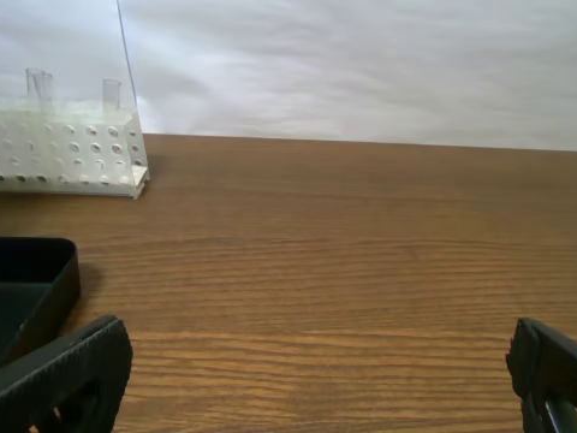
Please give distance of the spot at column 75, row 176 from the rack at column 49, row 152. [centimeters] Approx. 3 centimetres
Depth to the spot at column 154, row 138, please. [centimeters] Approx. 60 centimetres
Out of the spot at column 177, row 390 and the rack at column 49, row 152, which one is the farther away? The rack at column 49, row 152
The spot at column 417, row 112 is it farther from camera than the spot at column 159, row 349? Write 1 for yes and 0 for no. 1
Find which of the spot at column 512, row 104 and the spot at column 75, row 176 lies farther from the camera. The spot at column 512, row 104
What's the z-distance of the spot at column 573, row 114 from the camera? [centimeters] Approx. 60 centimetres
